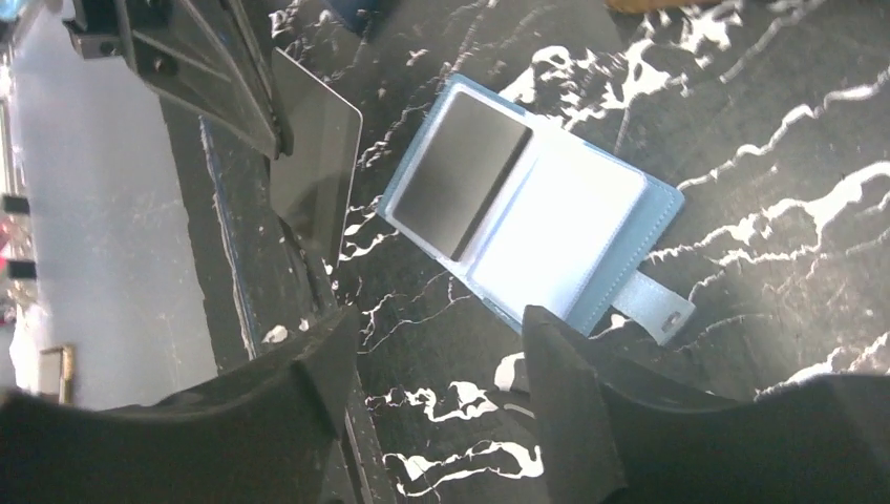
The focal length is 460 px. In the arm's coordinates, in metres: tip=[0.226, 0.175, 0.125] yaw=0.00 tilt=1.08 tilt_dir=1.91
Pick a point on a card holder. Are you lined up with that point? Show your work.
Card holder: at (572, 225)
Spot straight below the gripper: (542, 308)
Gap right in the picture ≈ 0.023 m
Gap up in the picture ≈ 0.041 m
Picture right, in the arm's axes = (cos(yaw), sin(yaw)) = (cos(0.00), sin(0.00)) = (1.000, 0.000)
Picture up, in the arm's axes = (-sin(yaw), cos(yaw)) = (0.000, 1.000)
Move = gap right · picture right + gap up · picture up = 0.023 · (1.000, 0.000) + 0.041 · (0.000, 1.000) = (0.023, 0.041) m
New position = tip + move = (0.226, 0.175) + (0.023, 0.041) = (0.249, 0.216) m
Distance to move = √(0.023² + 0.041²) = 0.047 m
Lined up (within 0.02 m)? 0.047 ≥ 0.02, so no
